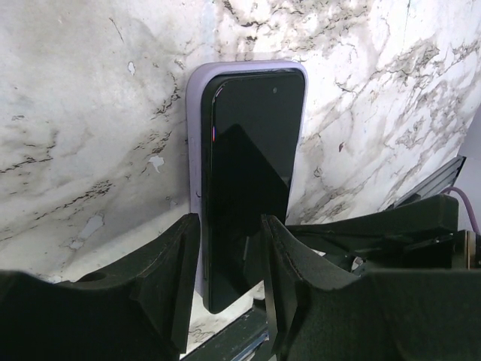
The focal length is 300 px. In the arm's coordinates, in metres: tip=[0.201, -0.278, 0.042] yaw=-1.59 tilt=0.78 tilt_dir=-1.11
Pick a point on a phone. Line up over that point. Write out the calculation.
Phone: at (252, 150)
Spot straight below the gripper: (214, 210)
Offset right in the image ~ 0.027 m
Offset up in the image ~ 0.027 m
Image right, in the arm's axes = (cos(yaw), sin(yaw)) = (cos(-1.59), sin(-1.59)) = (-0.019, -1.000)
Image up, in the arm's axes = (-sin(yaw), cos(yaw)) = (1.000, -0.019)
Move = offset right * image right + offset up * image up = 0.027 * (-0.019, -1.000) + 0.027 * (1.000, -0.019) = (0.026, -0.028) m
New position = tip + move = (0.201, -0.278) + (0.026, -0.028) = (0.227, -0.306) m
Length of the move = sqrt(0.026**2 + (-0.028)**2) = 0.038 m
Lined up already (within 0.02 m)? 0.038 >= 0.02, so no
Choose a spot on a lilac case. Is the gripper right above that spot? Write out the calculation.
Lilac case: at (194, 136)
Spot straight below the gripper: (214, 210)
Offset right in the image ~ -0.004 m
Offset up in the image ~ 0.040 m
Image right, in the arm's axes = (cos(yaw), sin(yaw)) = (cos(-1.59), sin(-1.59)) = (-0.019, -1.000)
Image up, in the arm's axes = (-sin(yaw), cos(yaw)) = (1.000, -0.019)
Move = offset right * image right + offset up * image up = -0.004 * (-0.019, -1.000) + 0.040 * (1.000, -0.019) = (0.040, 0.003) m
New position = tip + move = (0.201, -0.278) + (0.040, 0.003) = (0.241, -0.275) m
Length of the move = sqrt(0.040**2 + 0.003**2) = 0.040 m
Lined up (within 0.02 m)? 0.040 >= 0.02, so no
